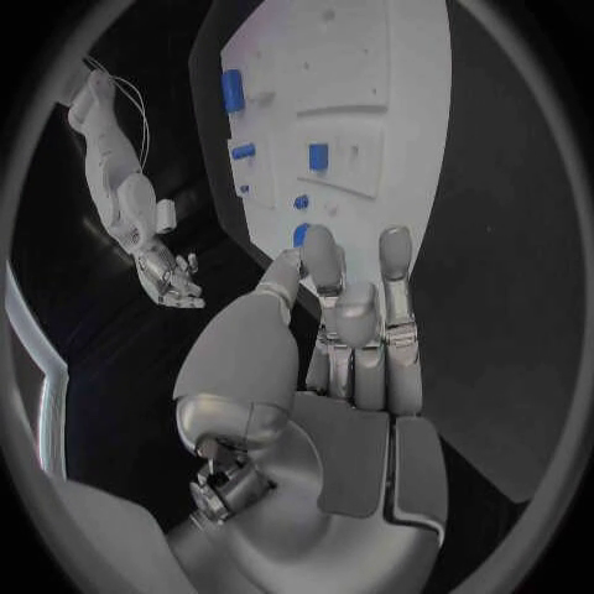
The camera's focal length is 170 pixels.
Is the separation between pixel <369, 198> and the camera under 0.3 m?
Yep.
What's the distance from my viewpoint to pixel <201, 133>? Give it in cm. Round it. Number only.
40
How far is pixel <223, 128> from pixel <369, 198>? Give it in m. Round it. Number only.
0.37
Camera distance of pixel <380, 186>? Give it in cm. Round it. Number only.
14
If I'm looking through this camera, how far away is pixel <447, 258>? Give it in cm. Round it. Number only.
12
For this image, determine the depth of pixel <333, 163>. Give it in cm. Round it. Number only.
16
